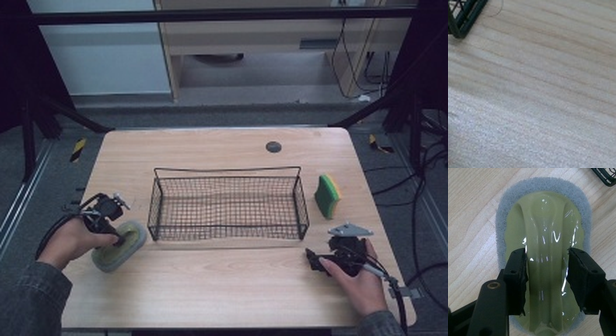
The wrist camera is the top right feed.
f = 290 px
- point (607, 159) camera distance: 0.098 m
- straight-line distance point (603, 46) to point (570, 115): 0.033 m
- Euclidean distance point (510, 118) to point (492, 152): 0.014 m
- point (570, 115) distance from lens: 0.104 m
